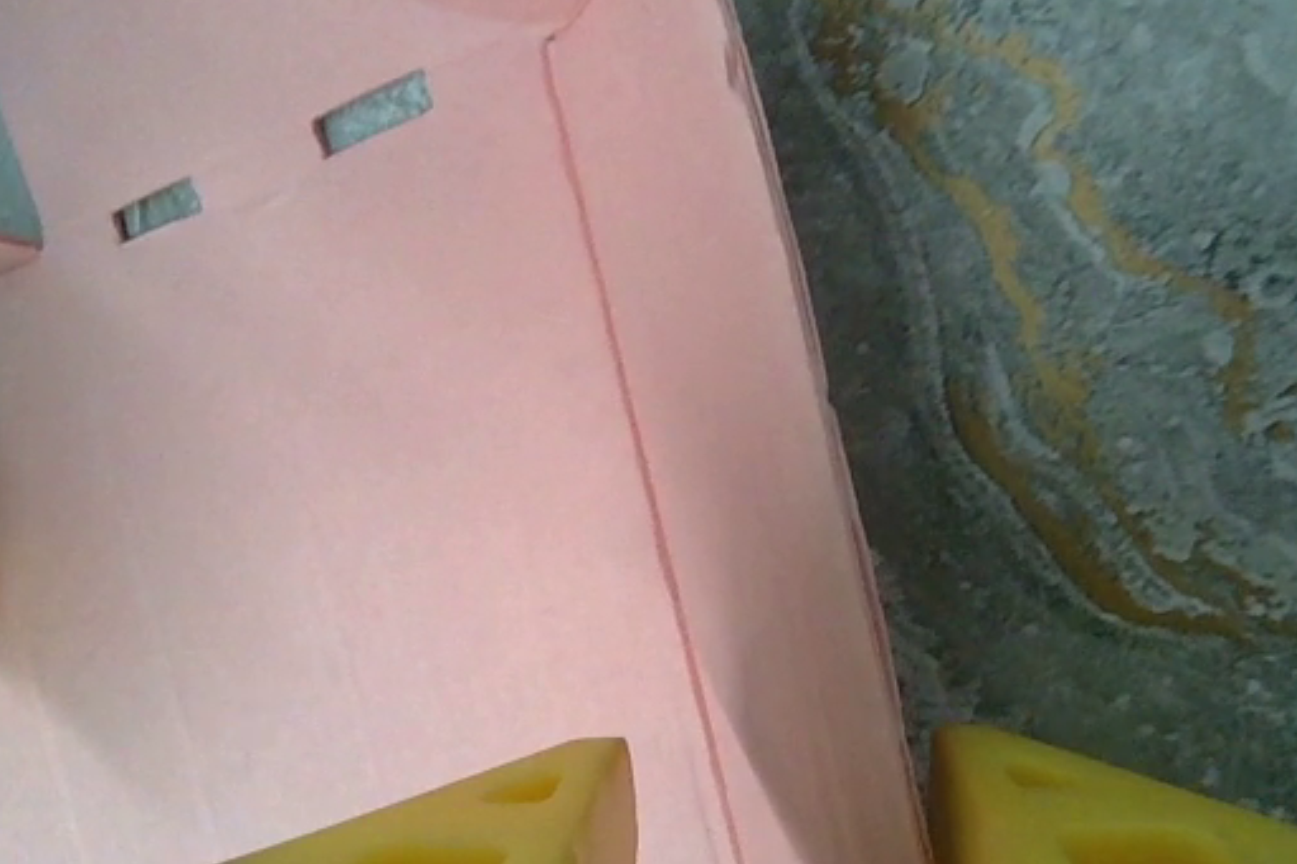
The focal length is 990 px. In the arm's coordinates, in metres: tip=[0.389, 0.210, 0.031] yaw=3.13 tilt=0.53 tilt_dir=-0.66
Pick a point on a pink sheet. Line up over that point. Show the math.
Pink sheet: at (416, 467)
Going straight down, the gripper lands at: (813, 744)
Gap right in the image ≈ -0.055 m
Gap up in the image ≈ 0.024 m
Image right, in the arm's axes = (cos(yaw), sin(yaw)) = (cos(3.13), sin(3.13)) = (-1.000, 0.012)
Image up, in the arm's axes = (-sin(yaw), cos(yaw)) = (-0.012, -1.000)
Move = gap right * image right + gap up * image up = -0.055 * (-1.000, 0.012) + 0.024 * (-0.012, -1.000) = (0.055, -0.025) m
Goal = tip + move = (0.389, 0.210) + (0.055, -0.025) = (0.444, 0.185) m
Length of the move = sqrt(0.055^2 + (-0.025)^2) = 0.060 m
Already lined up (within 0.02 m)? 0.060 >= 0.02, so no
